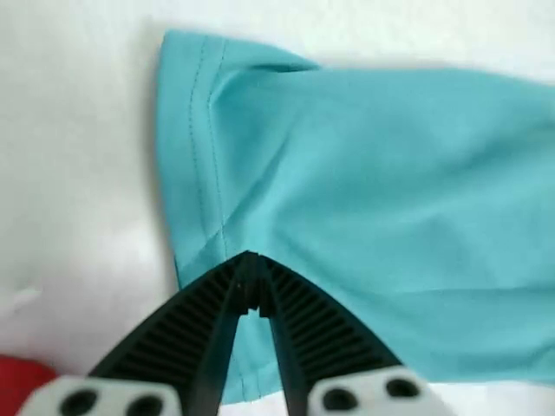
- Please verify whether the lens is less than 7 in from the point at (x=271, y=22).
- yes
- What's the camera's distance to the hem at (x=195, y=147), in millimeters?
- approx. 156 mm
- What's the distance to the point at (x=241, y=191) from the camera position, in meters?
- approx. 0.162 m
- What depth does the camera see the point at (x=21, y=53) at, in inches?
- approx. 5.8 in
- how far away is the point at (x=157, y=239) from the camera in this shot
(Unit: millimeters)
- approx. 170 mm
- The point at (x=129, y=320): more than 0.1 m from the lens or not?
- yes
